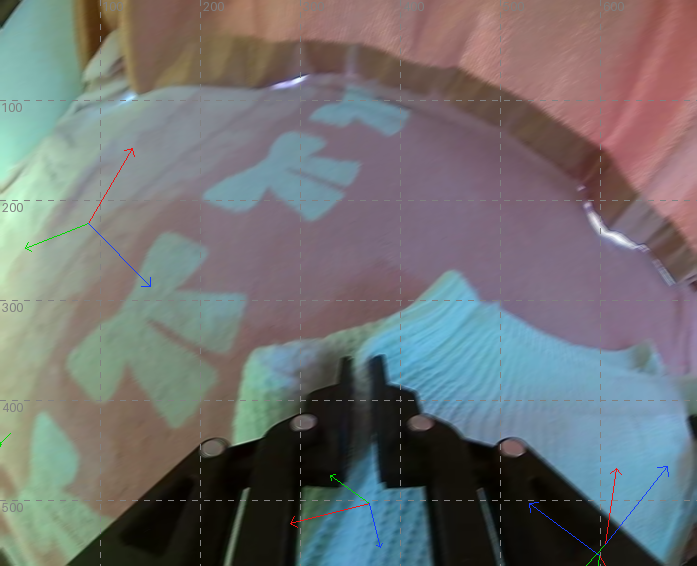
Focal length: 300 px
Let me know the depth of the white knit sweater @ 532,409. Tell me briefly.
It's about 132mm away.
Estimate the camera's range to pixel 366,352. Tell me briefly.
Depth: 126mm.
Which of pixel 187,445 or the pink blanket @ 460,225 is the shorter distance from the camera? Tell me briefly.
Pixel 187,445, I think.
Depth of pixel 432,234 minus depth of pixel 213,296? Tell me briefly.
Approximately 52mm.
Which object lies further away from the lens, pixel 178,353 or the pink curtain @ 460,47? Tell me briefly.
The pink curtain @ 460,47 lies farther out.
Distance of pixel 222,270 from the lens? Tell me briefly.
157mm, roughly.
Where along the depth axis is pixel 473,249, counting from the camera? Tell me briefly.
It's 199mm away.
